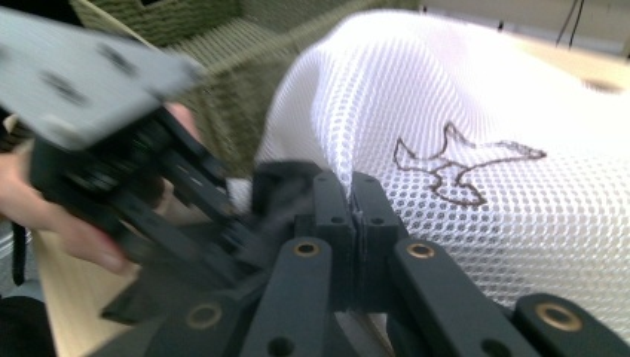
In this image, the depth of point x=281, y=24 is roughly 0.516 meters.
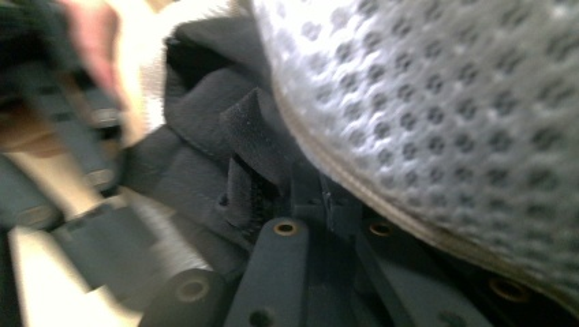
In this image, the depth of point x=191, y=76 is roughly 0.140 meters.
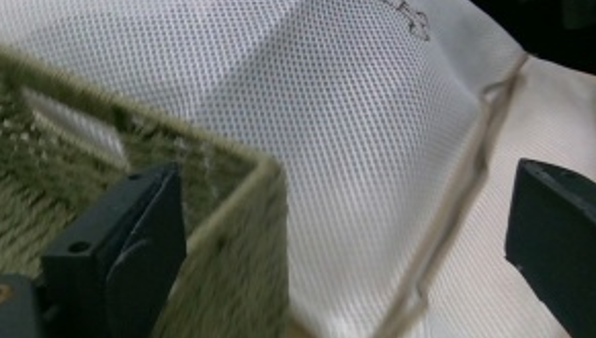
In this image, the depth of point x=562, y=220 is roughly 0.079 meters.
